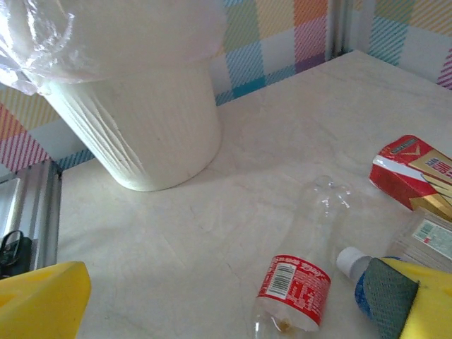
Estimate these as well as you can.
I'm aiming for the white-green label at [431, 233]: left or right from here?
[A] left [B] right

B

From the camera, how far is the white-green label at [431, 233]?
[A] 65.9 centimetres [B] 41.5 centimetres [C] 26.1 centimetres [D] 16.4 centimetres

C

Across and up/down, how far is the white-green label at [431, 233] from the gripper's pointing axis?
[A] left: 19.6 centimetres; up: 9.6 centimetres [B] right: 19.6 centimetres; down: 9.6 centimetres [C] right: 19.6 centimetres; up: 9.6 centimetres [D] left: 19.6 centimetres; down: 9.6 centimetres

B

